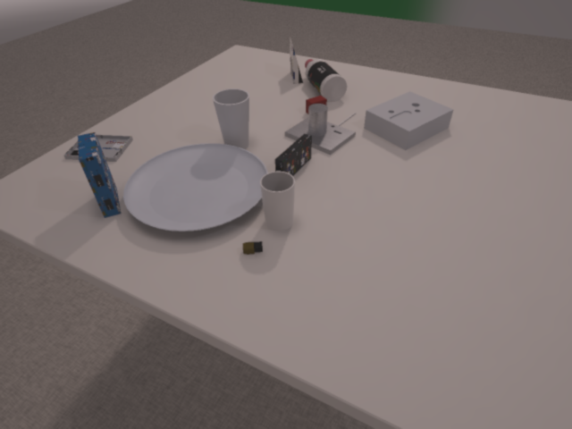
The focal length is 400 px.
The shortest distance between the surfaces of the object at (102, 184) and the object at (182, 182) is 12 millimeters.
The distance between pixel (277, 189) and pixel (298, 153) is 125 millimeters.
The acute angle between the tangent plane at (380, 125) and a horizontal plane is 90 deg.
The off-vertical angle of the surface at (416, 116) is 88 deg.
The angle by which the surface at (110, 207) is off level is 90 deg.
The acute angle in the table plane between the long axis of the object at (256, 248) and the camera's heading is 86 deg.
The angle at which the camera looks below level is 42 deg.
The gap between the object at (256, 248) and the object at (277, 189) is 41 millimeters.
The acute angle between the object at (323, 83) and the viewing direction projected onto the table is 17 deg.
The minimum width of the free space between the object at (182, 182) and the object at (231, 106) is 13 millimeters.
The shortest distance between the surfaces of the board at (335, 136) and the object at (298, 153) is 35 millimeters.
